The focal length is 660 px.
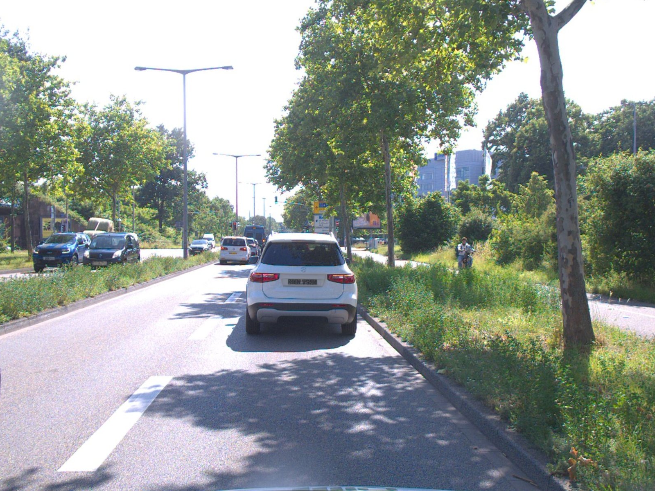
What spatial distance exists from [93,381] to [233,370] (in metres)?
1.61

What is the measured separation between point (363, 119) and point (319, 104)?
3.95 metres

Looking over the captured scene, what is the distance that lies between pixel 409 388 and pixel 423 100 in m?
14.6

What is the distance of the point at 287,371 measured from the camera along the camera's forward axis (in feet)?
25.6

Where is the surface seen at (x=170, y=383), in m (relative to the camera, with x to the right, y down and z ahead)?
(-1.66, 1.39, 6.95)

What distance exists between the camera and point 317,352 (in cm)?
926

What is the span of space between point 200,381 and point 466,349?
3322 mm

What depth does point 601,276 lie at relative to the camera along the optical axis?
2033cm

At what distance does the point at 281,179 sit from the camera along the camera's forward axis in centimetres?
6534

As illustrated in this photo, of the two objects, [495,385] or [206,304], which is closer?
[495,385]

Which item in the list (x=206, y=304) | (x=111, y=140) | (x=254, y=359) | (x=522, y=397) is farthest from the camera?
(x=111, y=140)

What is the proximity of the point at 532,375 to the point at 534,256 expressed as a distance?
25.3 metres

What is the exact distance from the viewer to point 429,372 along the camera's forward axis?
7.65 metres

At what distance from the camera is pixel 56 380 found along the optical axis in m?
7.08

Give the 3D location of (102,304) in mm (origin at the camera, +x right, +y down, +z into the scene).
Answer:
(-5266, 1312, 15367)

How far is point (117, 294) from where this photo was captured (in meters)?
17.2

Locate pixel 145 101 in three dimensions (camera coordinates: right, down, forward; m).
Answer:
(-15.32, -11.56, 55.34)

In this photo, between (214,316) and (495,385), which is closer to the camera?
(495,385)

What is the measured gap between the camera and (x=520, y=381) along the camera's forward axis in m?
6.36

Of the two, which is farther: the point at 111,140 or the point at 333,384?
the point at 111,140

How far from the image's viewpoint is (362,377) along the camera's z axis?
7.53 m

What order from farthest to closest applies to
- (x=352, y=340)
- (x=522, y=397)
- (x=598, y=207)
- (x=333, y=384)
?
(x=598, y=207)
(x=352, y=340)
(x=333, y=384)
(x=522, y=397)

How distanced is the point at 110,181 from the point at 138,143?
4.09 m
